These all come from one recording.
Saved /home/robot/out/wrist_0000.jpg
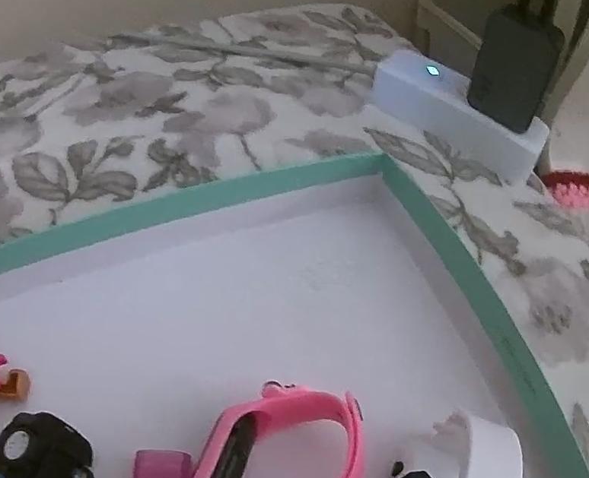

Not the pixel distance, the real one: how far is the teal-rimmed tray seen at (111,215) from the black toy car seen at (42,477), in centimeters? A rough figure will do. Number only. 11
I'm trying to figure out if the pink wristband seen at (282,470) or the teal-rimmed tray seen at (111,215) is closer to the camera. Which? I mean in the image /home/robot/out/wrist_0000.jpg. pink wristband
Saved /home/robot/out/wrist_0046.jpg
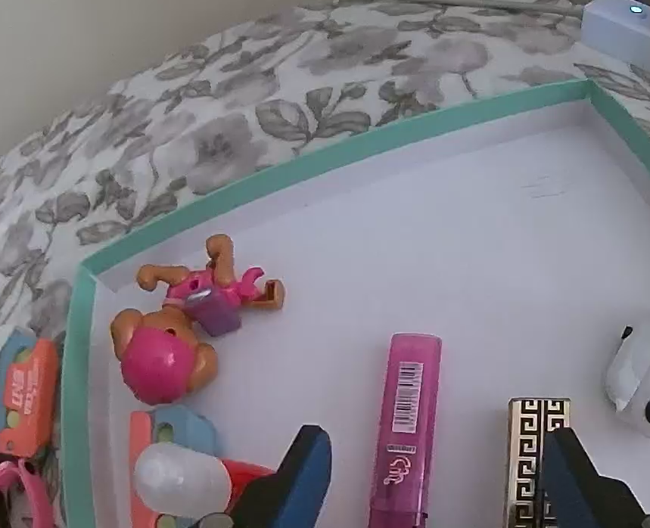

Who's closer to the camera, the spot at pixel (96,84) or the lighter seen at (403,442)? lighter seen at (403,442)
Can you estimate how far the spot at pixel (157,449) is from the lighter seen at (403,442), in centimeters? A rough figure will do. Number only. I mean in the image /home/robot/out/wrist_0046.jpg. 8
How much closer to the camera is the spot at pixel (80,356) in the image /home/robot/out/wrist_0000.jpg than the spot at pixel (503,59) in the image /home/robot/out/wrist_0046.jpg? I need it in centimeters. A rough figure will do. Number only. 11
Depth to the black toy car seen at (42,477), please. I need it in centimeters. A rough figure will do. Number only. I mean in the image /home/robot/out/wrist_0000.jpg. 11
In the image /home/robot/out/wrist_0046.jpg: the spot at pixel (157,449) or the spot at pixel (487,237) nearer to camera spot at pixel (157,449)
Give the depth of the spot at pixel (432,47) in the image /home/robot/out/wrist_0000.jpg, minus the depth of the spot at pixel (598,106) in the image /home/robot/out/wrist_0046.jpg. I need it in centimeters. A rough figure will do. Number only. 30
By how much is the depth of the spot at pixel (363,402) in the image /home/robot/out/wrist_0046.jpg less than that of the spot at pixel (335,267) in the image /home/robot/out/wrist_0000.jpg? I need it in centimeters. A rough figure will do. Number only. 3
